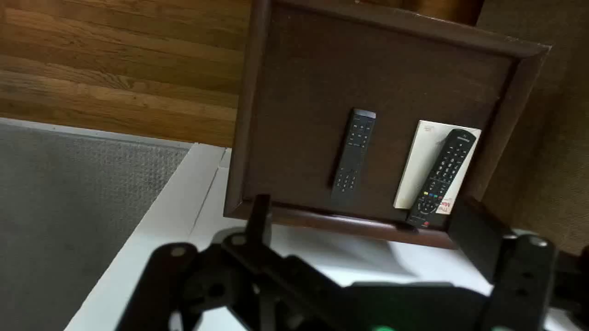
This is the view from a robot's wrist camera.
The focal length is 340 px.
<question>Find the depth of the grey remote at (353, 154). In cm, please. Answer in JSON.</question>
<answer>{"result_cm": 63.5}</answer>
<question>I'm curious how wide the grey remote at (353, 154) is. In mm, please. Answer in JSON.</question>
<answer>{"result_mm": 48}</answer>
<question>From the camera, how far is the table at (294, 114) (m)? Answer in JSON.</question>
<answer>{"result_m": 0.618}</answer>
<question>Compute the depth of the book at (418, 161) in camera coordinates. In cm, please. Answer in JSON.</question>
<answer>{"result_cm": 66.2}</answer>
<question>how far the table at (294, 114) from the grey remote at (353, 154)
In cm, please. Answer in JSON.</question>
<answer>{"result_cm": 13.3}</answer>
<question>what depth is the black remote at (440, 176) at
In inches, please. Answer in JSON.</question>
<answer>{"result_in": 25.6}</answer>
